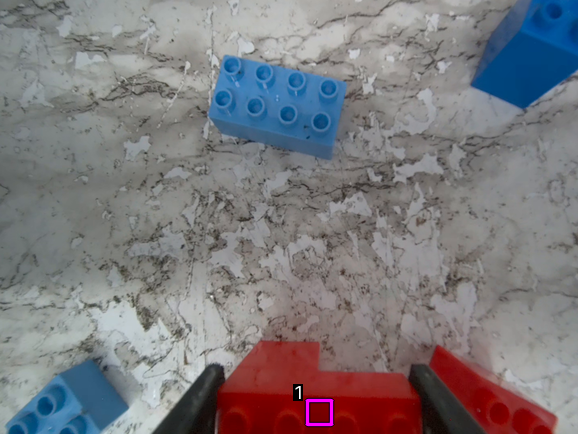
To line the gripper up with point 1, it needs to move 0.2 centimeters to the right.
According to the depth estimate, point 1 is 7.8 centimeters from the camera.
